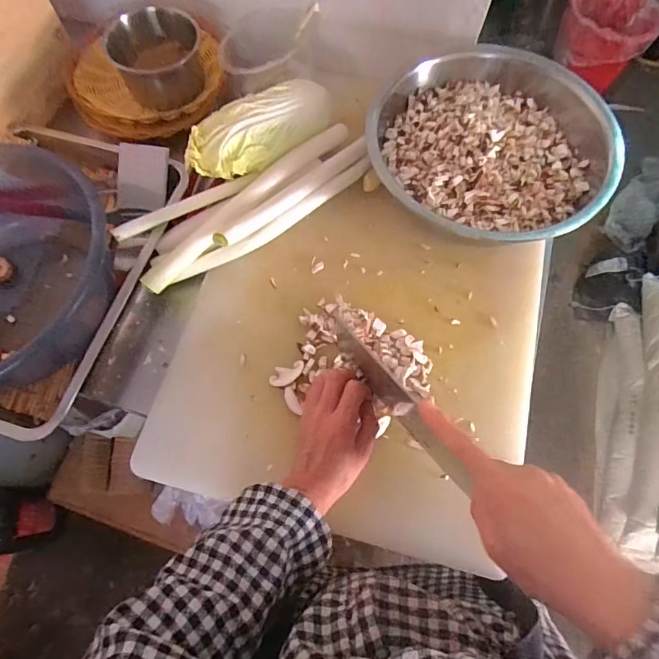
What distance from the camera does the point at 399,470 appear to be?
0.48 metres

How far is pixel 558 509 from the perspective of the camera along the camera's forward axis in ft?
0.94

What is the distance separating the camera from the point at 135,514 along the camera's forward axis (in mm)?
988

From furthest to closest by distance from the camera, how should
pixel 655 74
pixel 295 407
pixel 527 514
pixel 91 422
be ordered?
pixel 655 74 → pixel 91 422 → pixel 295 407 → pixel 527 514

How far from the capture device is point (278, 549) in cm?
35.6

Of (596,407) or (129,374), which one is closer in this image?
(129,374)

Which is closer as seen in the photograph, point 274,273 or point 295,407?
point 295,407

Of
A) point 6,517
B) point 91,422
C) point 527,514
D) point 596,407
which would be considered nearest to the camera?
point 527,514

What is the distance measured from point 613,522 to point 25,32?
5.060 feet

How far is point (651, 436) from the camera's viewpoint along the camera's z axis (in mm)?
1119

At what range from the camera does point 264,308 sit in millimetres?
545

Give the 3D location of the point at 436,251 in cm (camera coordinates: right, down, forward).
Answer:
(14.2, -10.2, 58.0)

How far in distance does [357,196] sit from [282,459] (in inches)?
14.51

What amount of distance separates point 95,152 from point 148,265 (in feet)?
0.78

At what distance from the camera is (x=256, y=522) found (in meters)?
0.38

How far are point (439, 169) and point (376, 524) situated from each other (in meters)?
0.42

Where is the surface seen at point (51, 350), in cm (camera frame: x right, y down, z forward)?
(-31.6, 2.4, 49.5)

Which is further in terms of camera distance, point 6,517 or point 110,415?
point 6,517

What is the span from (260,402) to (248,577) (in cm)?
20.0

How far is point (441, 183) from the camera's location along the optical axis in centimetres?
53.4

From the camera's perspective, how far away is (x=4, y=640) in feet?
3.64

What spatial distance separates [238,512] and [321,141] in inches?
18.83

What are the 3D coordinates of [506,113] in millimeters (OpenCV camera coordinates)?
(238, -290, 596)
